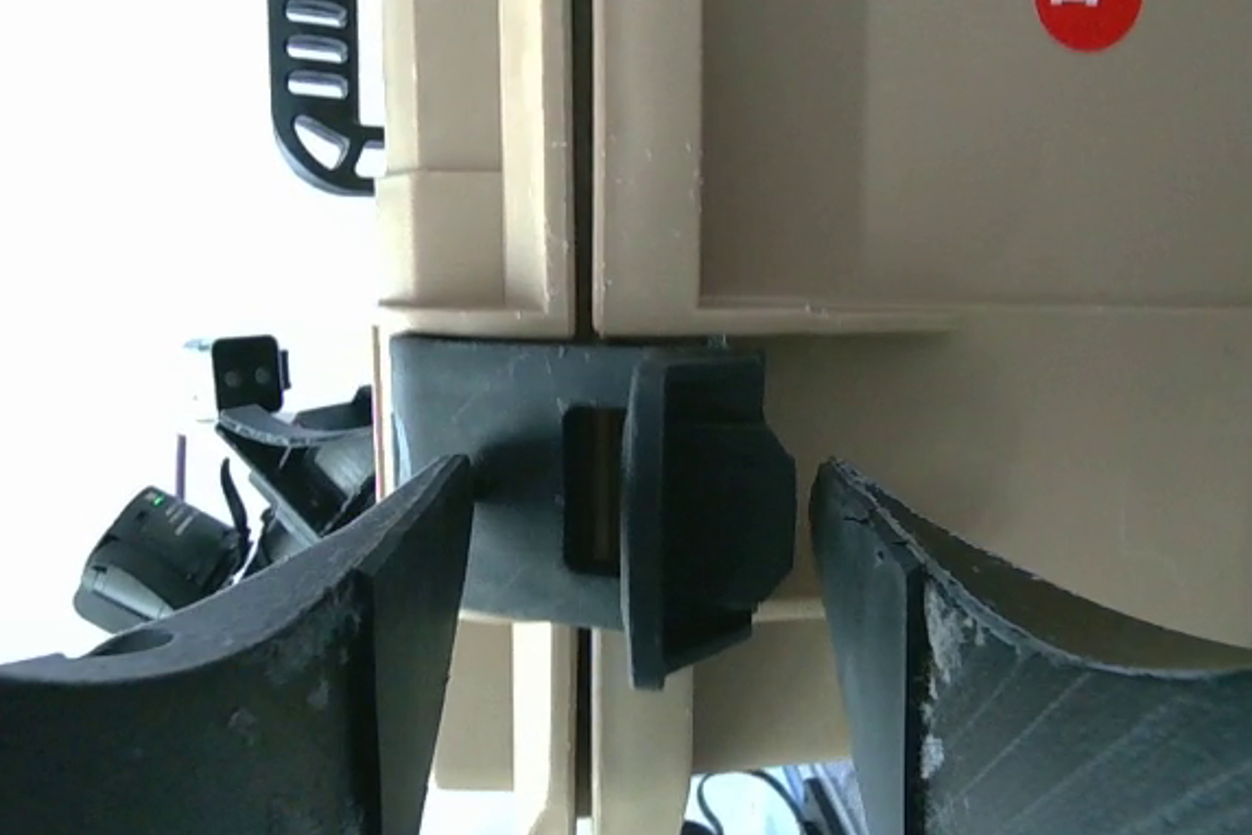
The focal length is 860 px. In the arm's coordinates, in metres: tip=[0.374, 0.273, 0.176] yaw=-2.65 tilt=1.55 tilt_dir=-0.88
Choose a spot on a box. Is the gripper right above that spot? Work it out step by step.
Box: at (940, 175)
Spot straight below the gripper: (639, 475)
Error right in the picture: about 0.005 m
Error up in the picture: about 0.069 m
Picture right, in the arm's axes = (cos(yaw), sin(yaw)) = (cos(-2.65), sin(-2.65)) = (-0.882, -0.472)
Picture up, in the arm's axes = (-sin(yaw), cos(yaw)) = (0.472, -0.882)
Move = error right * picture right + error up * picture up = 0.005 * (-0.882, -0.472) + 0.069 * (0.472, -0.882) = (0.028, -0.063) m
New position = tip + move = (0.374, 0.273) + (0.028, -0.063) = (0.402, 0.210) m
Distance to move = sqrt(0.028^2 + (-0.063)^2) = 0.069 m
Lined up (within 0.02 m)? 0.069 >= 0.02, so no
